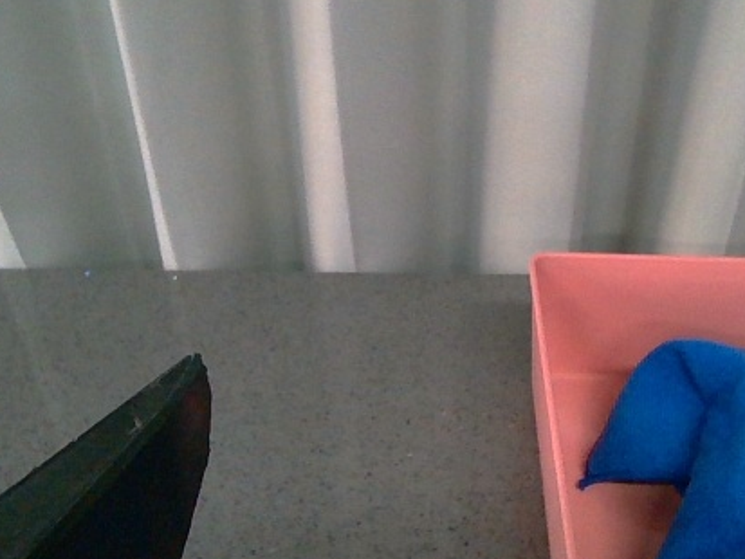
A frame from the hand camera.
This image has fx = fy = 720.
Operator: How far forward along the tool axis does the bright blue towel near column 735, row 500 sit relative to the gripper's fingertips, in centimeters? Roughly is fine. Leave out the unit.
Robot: 17
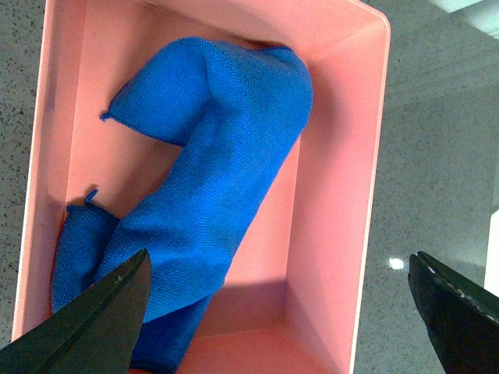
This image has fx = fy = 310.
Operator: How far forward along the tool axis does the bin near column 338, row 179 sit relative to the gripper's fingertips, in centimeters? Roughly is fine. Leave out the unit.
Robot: 19
